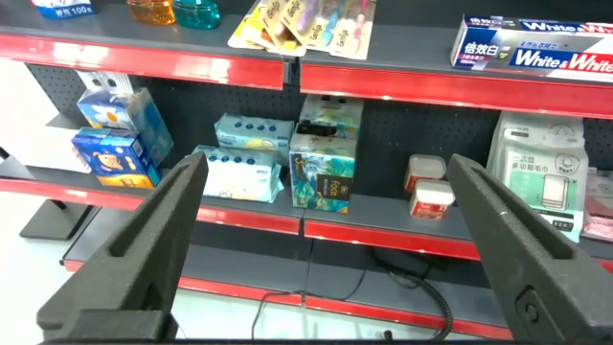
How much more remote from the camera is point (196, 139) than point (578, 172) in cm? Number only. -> 18.7
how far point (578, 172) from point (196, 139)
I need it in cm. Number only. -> 94.0
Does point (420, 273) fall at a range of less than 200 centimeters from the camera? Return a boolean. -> True
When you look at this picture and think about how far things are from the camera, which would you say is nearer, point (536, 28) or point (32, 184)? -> point (536, 28)
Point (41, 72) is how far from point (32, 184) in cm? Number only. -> 28.4
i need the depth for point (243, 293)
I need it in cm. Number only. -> 97.1
